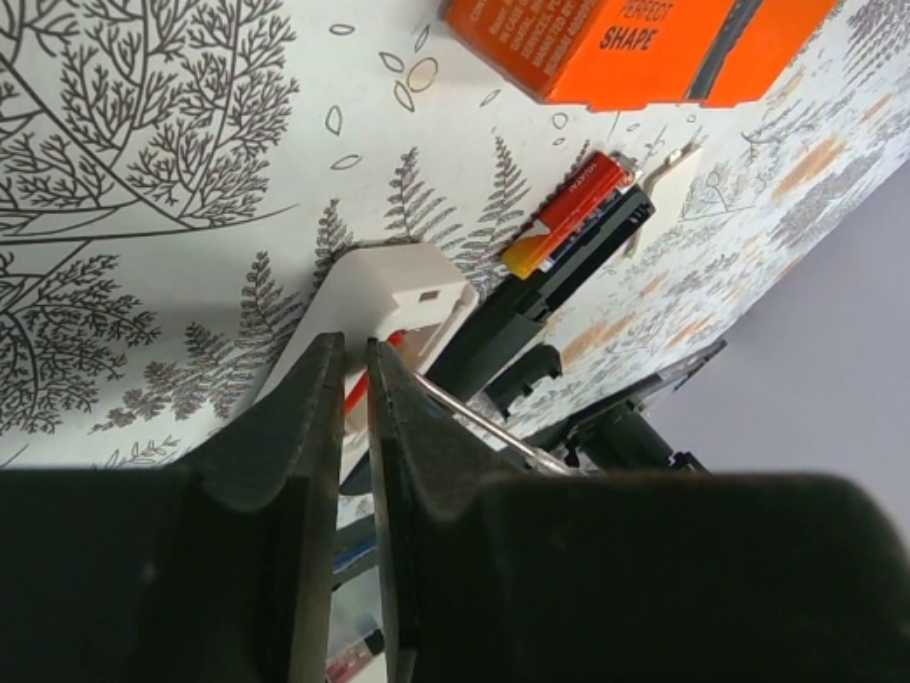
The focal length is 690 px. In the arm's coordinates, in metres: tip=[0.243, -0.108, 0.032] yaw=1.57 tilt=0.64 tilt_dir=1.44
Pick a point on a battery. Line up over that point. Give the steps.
Battery: pixel (602, 176)
Going straight down, the gripper lands at: (331, 324)
Gap right in the image ~ 0.094 m
Gap up in the image ~ -0.012 m (measured in the arm's xy plane; from this camera angle, the point appears above the landing spot)
Image right, in the arm's axes = (cos(yaw), sin(yaw)) = (cos(1.57), sin(1.57)) = (0.001, 1.000)
Image up, in the arm's axes = (-sin(yaw), cos(yaw)) = (-1.000, 0.001)
Move = gap right * image right + gap up * image up = 0.094 * (0.001, 1.000) + (-0.012) * (-1.000, 0.001) = (0.012, 0.094) m
Goal = tip + move = (0.243, -0.108) + (0.012, 0.094) = (0.255, -0.014) m
Length of the move = sqrt(0.012**2 + 0.094**2) = 0.095 m
Already lined up (within 0.02 m)? 0.095 >= 0.02, so no
